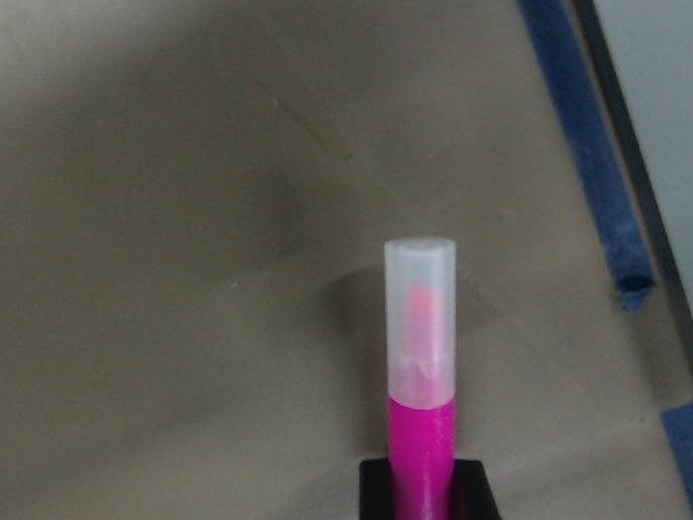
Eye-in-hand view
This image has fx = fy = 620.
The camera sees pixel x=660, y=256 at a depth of 0.151 meters.
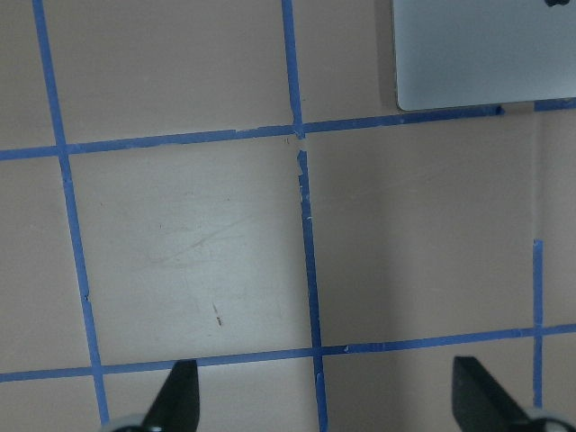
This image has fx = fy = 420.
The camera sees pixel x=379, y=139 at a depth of 0.423 meters.
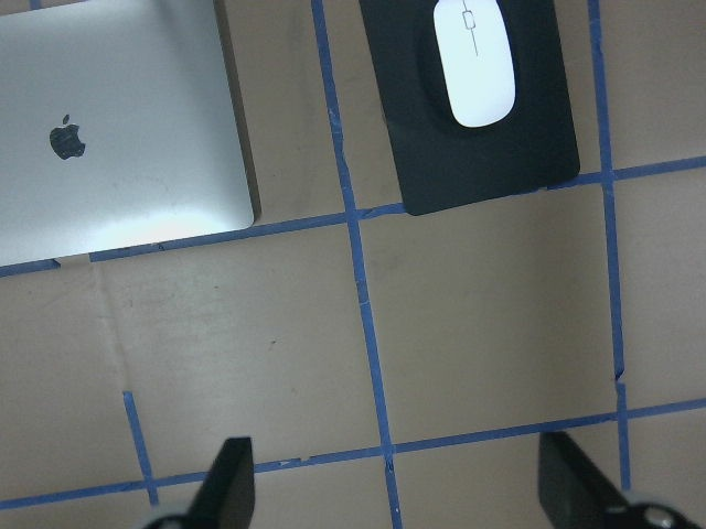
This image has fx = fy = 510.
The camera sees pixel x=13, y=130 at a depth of 0.456 meters.
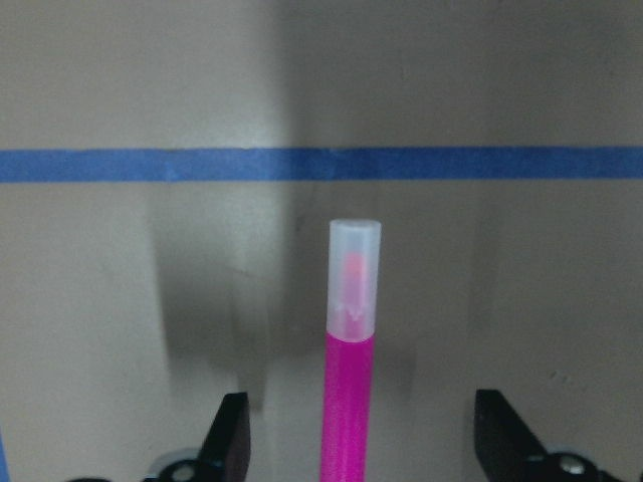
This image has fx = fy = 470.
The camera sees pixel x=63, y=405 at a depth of 0.162 meters.
